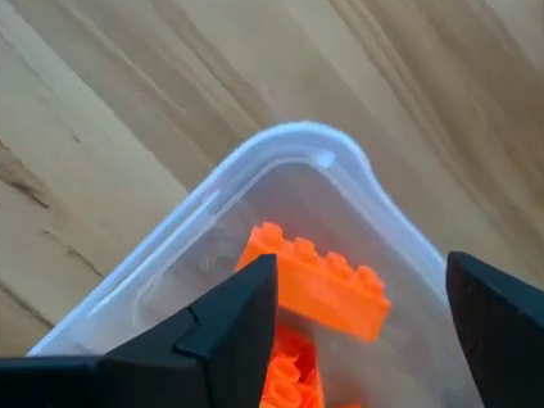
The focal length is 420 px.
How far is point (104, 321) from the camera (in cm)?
19.9
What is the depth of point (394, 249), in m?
0.21
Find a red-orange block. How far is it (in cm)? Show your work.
Pixel: (332, 293)
Edge pixels: (245, 250), (386, 315)
Span in pixels = sqrt((386 - 245)^2 + (315 - 250)^2) = 155 px
Physical span: about 6.6 cm
Depth = focal length * physical span / span in pixels = 420 * 6.6 / 155 = 17.9 cm
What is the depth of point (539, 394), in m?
0.07
